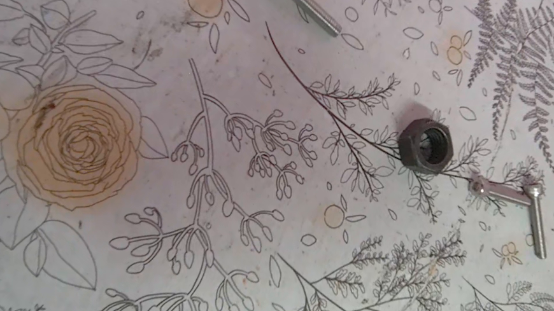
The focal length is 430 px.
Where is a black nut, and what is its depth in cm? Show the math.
Pixel: (425, 142)
Edge pixels: (398, 145), (452, 145)
Span in the image = 452 − 398 = 54 px
Physical span ≈ 2.4 cm
Depth = focal length × physical span / span in the image = 430 × 2.4 / 54 = 19.1 cm
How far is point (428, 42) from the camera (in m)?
0.200
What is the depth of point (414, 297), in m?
0.186
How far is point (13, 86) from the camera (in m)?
0.138
